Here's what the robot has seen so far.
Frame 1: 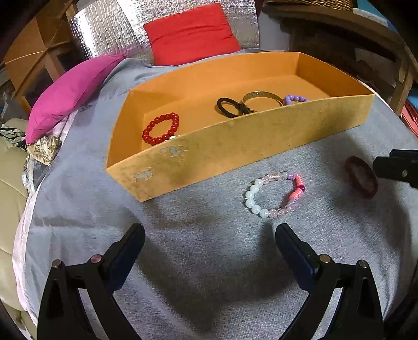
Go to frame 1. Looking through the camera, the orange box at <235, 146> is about 13.7 cm away.
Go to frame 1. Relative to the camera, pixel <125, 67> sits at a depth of 41.5 cm.
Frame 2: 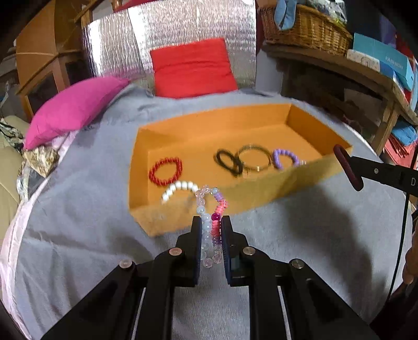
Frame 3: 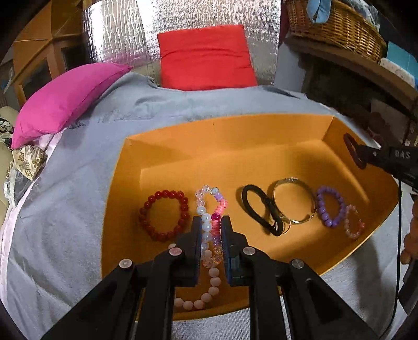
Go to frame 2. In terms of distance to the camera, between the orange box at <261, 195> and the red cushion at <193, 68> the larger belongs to the red cushion.
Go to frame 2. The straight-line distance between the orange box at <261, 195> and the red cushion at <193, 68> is 73.9 cm.
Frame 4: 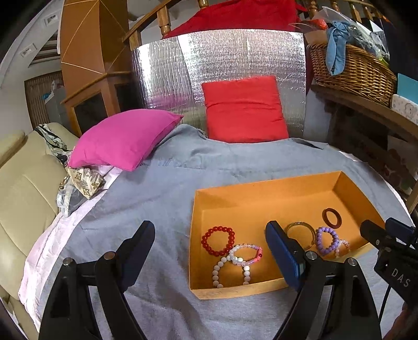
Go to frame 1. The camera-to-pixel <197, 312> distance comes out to 9.7 cm.
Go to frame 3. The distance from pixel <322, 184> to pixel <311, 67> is 92.5 cm.
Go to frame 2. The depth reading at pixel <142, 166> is 25.6 cm.
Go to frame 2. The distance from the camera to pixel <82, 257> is 16.3 cm.
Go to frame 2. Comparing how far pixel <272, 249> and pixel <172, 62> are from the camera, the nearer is pixel <272, 249>.
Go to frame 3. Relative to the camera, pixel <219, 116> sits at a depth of 33.0 cm.
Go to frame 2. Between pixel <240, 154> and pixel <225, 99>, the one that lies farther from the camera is pixel <225, 99>.
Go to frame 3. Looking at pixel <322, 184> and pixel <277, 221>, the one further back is pixel <322, 184>.
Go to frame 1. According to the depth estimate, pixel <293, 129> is 13.6 cm from the camera.
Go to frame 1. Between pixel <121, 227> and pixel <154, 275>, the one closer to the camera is pixel <154, 275>.
